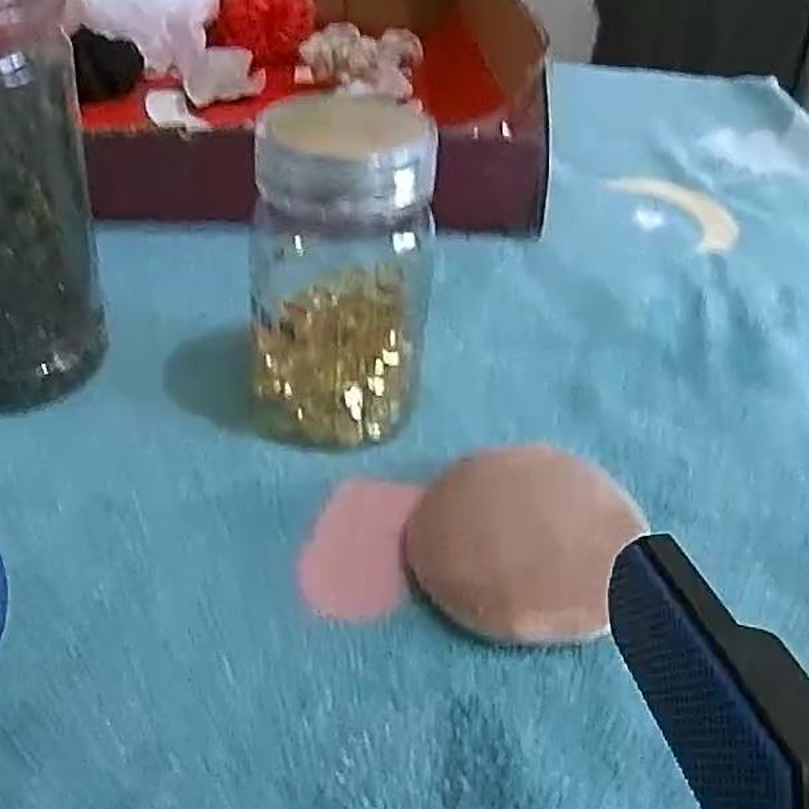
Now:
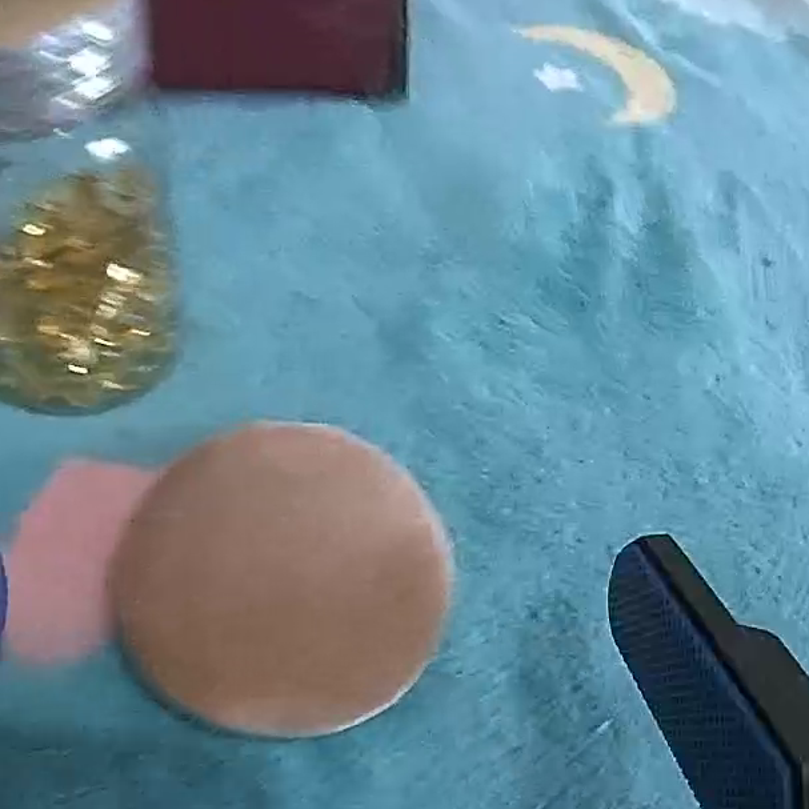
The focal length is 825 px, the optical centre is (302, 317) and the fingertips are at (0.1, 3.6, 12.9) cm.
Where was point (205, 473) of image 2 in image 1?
[471, 478]
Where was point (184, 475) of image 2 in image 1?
[451, 482]
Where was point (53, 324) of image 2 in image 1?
[334, 379]
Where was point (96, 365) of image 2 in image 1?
[365, 412]
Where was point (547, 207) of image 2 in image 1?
[658, 309]
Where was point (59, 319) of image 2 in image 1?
[339, 375]
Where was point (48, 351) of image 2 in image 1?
[332, 399]
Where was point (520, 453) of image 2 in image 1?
[673, 467]
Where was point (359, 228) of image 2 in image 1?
[525, 324]
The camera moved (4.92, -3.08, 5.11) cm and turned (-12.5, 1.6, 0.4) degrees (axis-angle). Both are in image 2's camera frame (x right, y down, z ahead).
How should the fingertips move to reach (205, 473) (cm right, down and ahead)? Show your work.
In image 1: (471, 478)
Lens distortion: small
With the camera's turn undone = (471, 478) rotated by (12.5, -1.6, -0.4) degrees = (445, 295)
Shift in x = 445 − 205 = 240 px
Pixels from centre = 445 − 302 = 143 px
Depth = (focal length × move right − pixels from centre × move ahead) / shift = (825 × 4.92 − 143 × 5.11) / 240 = (4059 − 730.73) / 240 = 3328.27 / 240 = 13.9 cm
Right of the camera = (x − centre x) × depth / focal length = (205 − 302) × 13.9 / 825 = -1.6 cm
Down from the camera = (y − centre y) × depth / focal length = (473 − 317) × 13.9 / 825 = 2.6 cm
From the fingertips = (right, down, depth) − fingertips = (-1.6, 2.6, 13.9) − (0.1, 3.6, 12.9) = (-1.7, -1.0, 1.0) cm
Would closing now pinch that exact spot? maybe
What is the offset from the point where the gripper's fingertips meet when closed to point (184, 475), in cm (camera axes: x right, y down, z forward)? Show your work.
In image 1: (451, 482)
Lens distortion: small
With the camera's turn undone = (451, 482) rotated by (12.5, -1.6, -0.4) degrees = (425, 299)
Shift in x = 425 − 184 = 241 px
Pixels from centre = 425 − 302 = 123 px
Depth = (focal length × move right − pixels from centre × move ahead) / shift = (825 × 4.92 − 123 × 5.11) / 241 = (4059 − 628.53) / 241 = 3430.47 / 241 = 14.2 cm
Right of the camera = (x − centre x) × depth / focal length = (184 − 302) × 14.2 / 825 = -2.0 cm
Down from the camera = (y − centre y) × depth / focal length = (475 − 317) × 14.2 / 825 = 2.7 cm
From the fingertips = (right, down, depth) − fingertips = (-2.0, 2.7, 14.2) − (0.1, 3.6, 12.9) = (-2.1, -0.9, 1.3) cm
Would closing now pinch that exact spot? maybe
